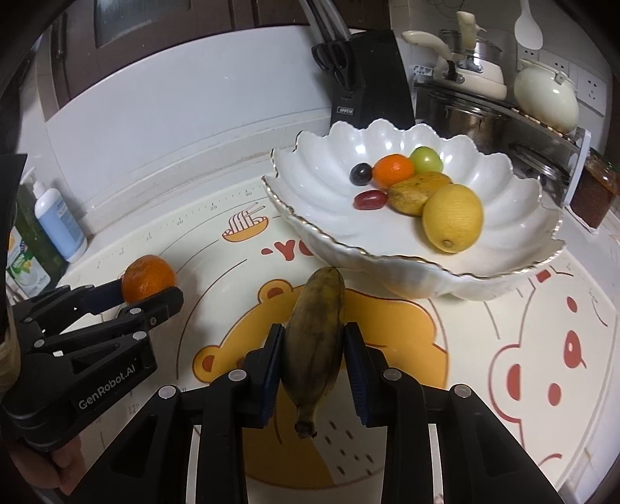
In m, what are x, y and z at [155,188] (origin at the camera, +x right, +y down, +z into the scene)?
(-0.269, -0.133, 0.329)

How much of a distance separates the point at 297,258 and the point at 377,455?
165 millimetres

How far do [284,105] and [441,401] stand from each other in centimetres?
46.8

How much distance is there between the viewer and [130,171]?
0.965ft

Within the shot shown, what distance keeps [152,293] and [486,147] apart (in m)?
0.582

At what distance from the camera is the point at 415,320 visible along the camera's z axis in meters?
0.157

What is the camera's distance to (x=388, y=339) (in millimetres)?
150

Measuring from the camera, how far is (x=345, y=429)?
4.46 inches

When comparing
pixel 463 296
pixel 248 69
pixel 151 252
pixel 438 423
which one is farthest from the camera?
pixel 248 69

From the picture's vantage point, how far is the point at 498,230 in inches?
7.61

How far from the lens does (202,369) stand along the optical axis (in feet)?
0.472

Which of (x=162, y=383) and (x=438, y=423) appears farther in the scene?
(x=162, y=383)

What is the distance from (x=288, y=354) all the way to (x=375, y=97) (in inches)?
15.55

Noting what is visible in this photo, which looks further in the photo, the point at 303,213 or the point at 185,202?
the point at 185,202

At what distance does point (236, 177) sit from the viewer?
33.9 centimetres

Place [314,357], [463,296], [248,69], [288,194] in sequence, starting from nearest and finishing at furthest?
[314,357], [463,296], [288,194], [248,69]

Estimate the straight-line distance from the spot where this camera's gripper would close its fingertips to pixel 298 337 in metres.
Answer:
0.024

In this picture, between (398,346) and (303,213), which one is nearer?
(398,346)

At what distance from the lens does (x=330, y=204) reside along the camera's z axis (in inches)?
9.46

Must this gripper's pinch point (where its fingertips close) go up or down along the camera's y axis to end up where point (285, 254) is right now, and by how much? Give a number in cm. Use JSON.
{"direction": "up", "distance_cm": 4.8}

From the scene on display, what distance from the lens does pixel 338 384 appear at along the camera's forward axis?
0.438 ft

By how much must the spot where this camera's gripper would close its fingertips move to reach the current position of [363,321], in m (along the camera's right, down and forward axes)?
(0.034, 0.002, 0.033)

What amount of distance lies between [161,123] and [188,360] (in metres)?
0.362

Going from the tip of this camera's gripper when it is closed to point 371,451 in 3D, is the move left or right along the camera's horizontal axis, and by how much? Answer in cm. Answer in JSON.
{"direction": "right", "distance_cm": 3.2}

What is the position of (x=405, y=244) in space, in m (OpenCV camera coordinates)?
(0.081, -0.020, 0.199)

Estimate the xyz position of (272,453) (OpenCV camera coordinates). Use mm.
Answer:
(-24, 107, 105)

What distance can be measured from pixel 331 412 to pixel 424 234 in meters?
0.169
